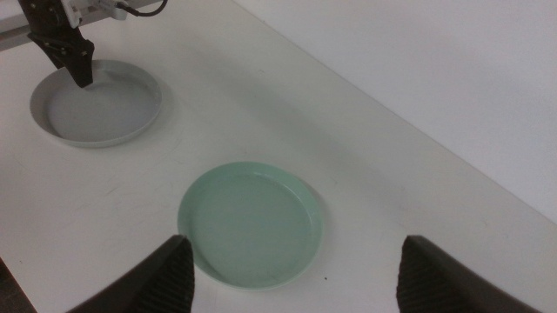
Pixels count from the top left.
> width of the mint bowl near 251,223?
0.187 m
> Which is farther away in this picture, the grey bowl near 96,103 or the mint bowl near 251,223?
the grey bowl
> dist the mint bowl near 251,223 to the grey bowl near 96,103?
0.320 m
